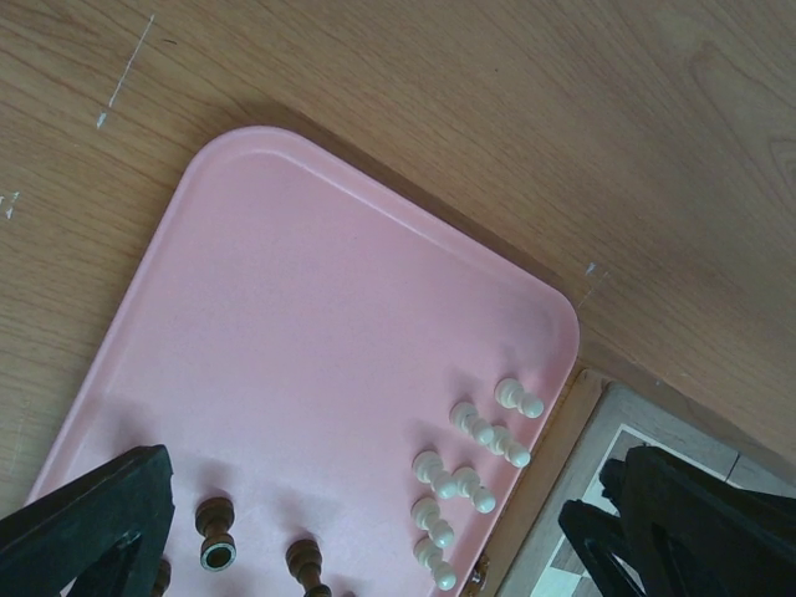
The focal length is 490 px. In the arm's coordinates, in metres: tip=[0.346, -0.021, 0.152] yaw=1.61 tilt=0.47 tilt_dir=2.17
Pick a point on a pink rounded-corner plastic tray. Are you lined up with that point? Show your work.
Pink rounded-corner plastic tray: at (305, 323)
Where the gripper would land: (276, 326)
Error right in the image: about 0.013 m
Error up in the image: about 0.000 m
Image right, in the arm's axes = (cos(yaw), sin(yaw)) = (cos(1.61), sin(1.61)) = (-0.039, 0.999)
Image up, in the arm's axes = (-sin(yaw), cos(yaw)) = (-0.999, -0.039)
Move = error right * image right + error up * image up = 0.013 * (-0.039, 0.999) + 0.000 * (-0.999, -0.039) = (-0.001, 0.013) m
New position = tip + move = (0.346, -0.021) + (-0.001, 0.013) = (0.345, -0.008) m
Length of the move = sqrt((-0.001)^2 + 0.013^2) = 0.013 m
Lined up (within 0.02 m)? 0.013 < 0.02, so yes
